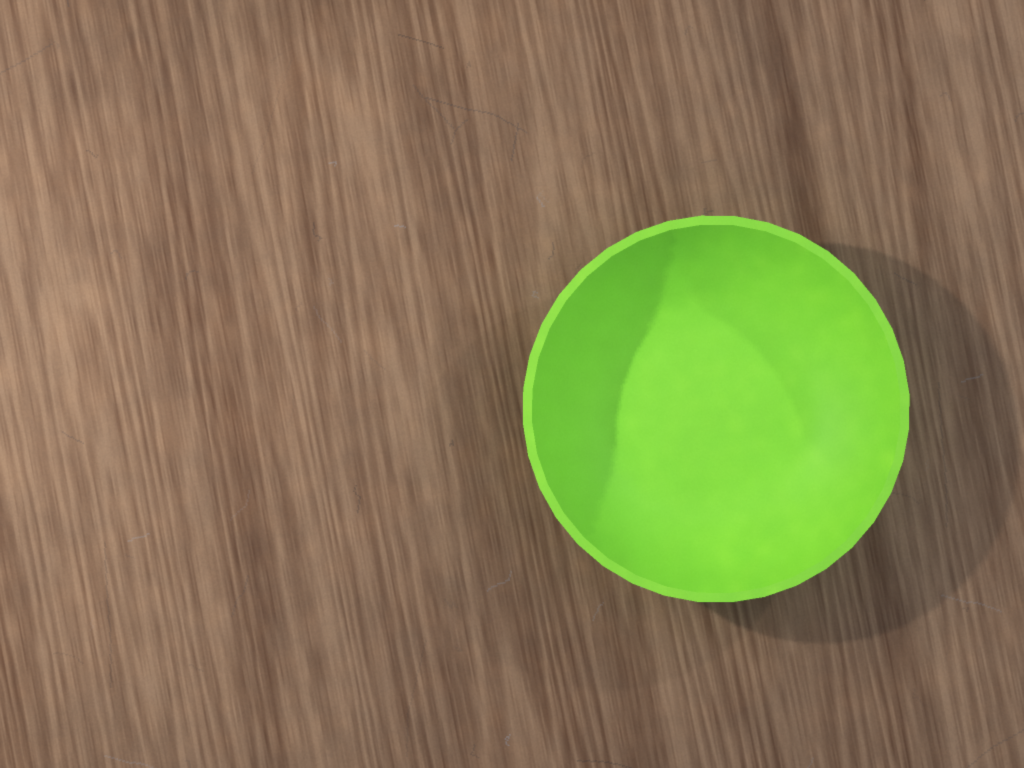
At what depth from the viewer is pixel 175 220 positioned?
683 millimetres

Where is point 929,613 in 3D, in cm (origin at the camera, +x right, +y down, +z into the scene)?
(14.3, 7.9, 67.9)

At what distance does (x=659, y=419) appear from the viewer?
2.221 ft

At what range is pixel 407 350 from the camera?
68.2cm

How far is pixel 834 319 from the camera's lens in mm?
666

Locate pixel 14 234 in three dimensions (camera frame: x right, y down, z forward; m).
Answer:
(-0.171, -0.052, 0.683)

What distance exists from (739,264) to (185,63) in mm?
203

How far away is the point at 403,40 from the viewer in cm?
68.6

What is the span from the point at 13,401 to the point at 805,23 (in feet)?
0.99

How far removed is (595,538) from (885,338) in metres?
0.12

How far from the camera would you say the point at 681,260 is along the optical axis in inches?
26.24

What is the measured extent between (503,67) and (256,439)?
154 millimetres

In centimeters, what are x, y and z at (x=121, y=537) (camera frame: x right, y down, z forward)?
(-13.4, 5.3, 67.9)

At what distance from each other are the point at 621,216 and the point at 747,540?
119mm

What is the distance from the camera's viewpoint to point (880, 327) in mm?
652

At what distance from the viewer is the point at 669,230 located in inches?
25.72

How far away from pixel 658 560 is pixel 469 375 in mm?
91

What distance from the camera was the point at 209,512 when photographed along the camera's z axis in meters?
0.68
